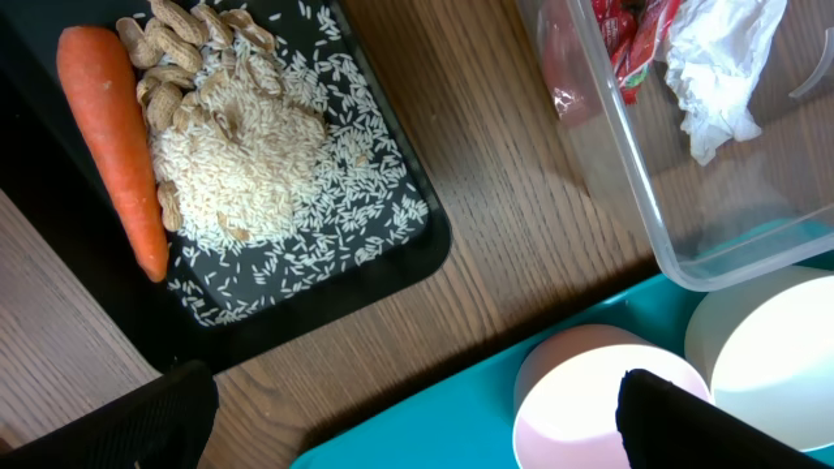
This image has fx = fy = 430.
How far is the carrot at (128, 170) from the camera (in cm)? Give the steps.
Real size ≈ 13.3 cm
Opposite edges: (80, 27), (164, 278)
Size in the image = √((164 − 80)² + (278 − 27)²) = 265 px
Distance = focal length × real size / size in the image = 430 × 13.3 / 265 = 21.6 cm
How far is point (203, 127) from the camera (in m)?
0.220
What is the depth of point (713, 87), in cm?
22.2
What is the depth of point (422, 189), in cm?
24.9
